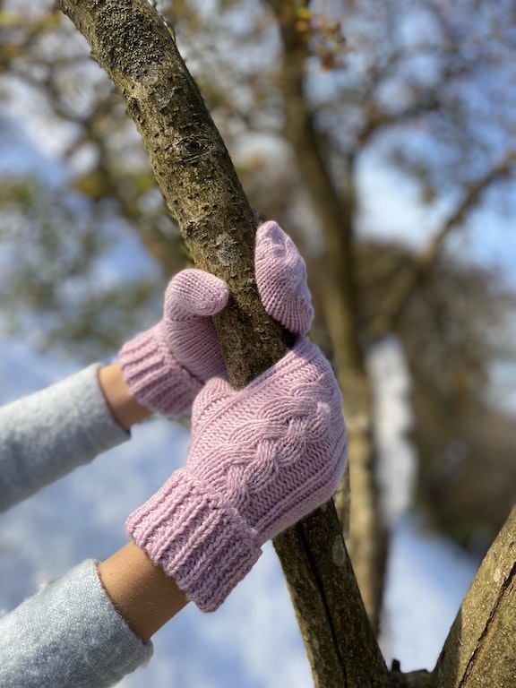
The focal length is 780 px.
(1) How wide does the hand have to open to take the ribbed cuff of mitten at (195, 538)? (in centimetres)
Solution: roughly 7.5 cm
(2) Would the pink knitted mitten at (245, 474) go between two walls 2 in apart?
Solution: no
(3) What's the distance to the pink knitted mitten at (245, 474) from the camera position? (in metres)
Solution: roughly 0.494 m
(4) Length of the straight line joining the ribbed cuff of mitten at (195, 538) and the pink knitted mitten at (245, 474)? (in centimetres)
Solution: roughly 5.0 cm
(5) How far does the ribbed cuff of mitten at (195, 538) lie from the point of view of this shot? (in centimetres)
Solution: roughly 48.2 cm
